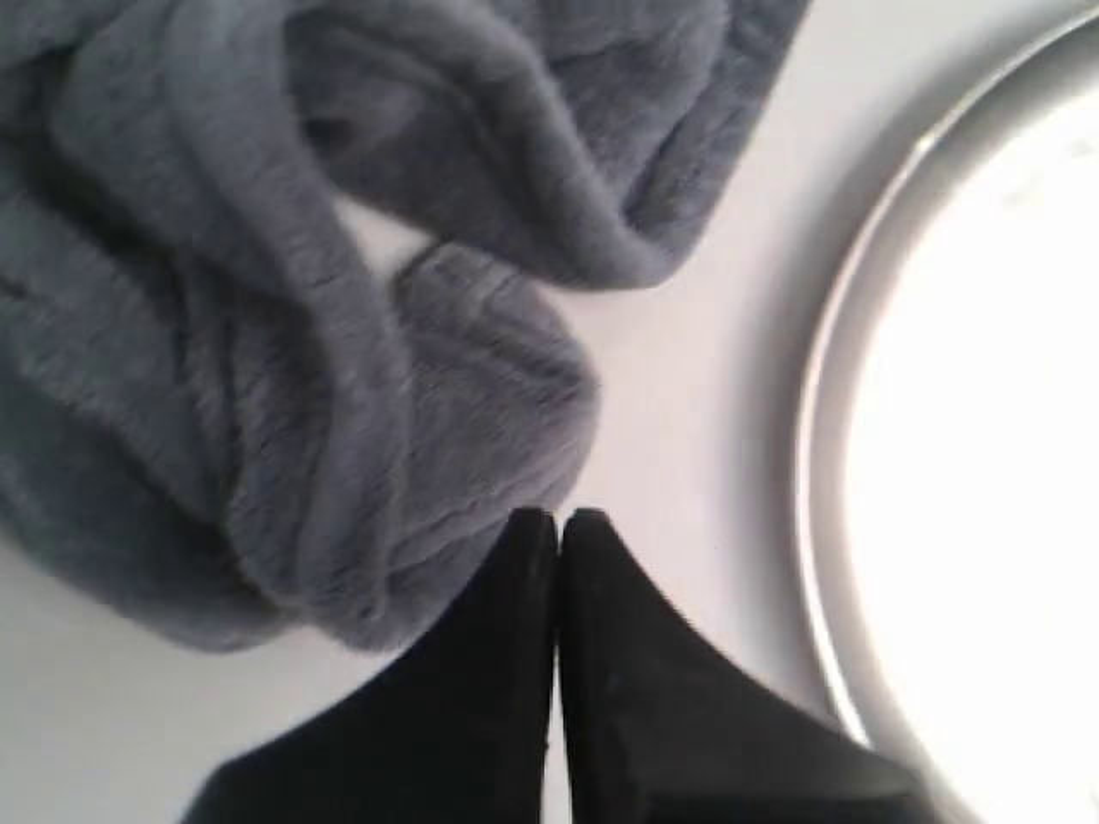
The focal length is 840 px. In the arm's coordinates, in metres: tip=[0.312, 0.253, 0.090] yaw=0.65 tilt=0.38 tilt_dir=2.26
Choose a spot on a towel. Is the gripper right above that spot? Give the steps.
Towel: pixel (261, 436)
Spot straight below the gripper: (552, 515)
Error right in the image: about -0.063 m
Error up in the image: about 0.021 m
Image right, in the arm's axes = (cos(yaw), sin(yaw)) = (cos(0.65), sin(0.65)) = (0.796, 0.605)
Image up, in the arm's axes = (-sin(yaw), cos(yaw)) = (-0.605, 0.796)
Move = error right * image right + error up * image up = -0.063 * (0.796, 0.605) + 0.021 * (-0.605, 0.796) = (-0.063, -0.021) m
Goal = tip + move = (0.312, 0.253) + (-0.063, -0.021) = (0.249, 0.232) m
Distance to move = sqrt((-0.063)^2 + (-0.021)^2) = 0.066 m
Lined up (within 0.02 m)? 0.066 >= 0.02, so no
